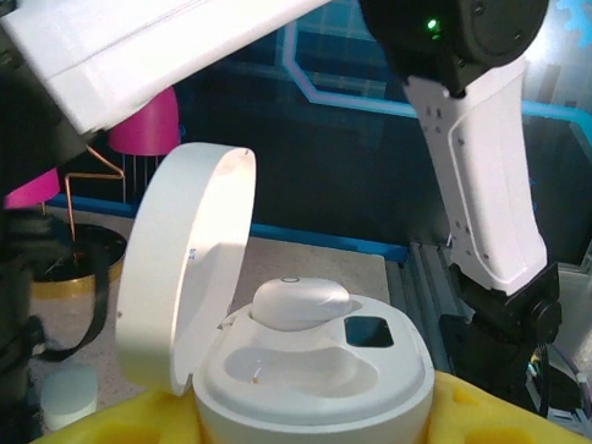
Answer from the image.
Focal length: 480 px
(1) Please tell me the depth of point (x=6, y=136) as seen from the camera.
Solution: about 7.0 in
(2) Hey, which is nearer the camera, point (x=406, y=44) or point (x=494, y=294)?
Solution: point (x=406, y=44)
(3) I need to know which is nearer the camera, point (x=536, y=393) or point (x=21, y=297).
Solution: point (x=21, y=297)
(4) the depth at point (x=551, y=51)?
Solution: about 25.3 in
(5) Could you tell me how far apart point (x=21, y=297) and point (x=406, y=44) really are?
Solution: about 9.6 in
